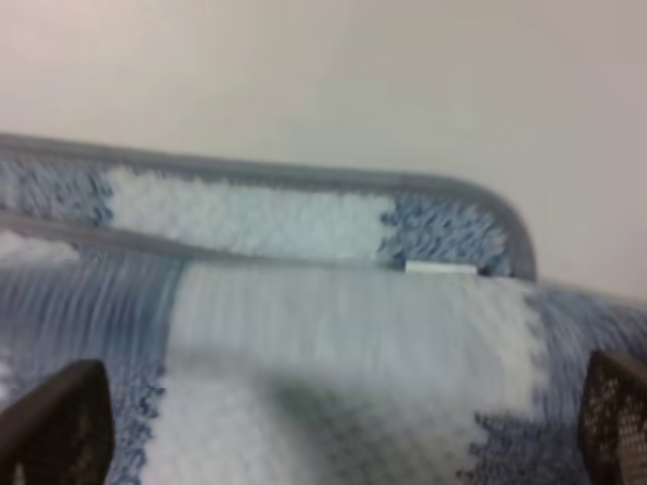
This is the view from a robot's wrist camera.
How far back from the lens is the towel at [344, 333]? 17.5 centimetres
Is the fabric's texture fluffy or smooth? Fluffy
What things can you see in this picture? There is blue and white fluffy fabric with grey edging, a small white tag, and two dark gripper fingers at the lower corners.
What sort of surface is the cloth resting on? It appears to be on a plain, pale off-white surface.
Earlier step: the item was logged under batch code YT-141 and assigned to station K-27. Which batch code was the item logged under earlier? The item was logged under batch code YT-141.
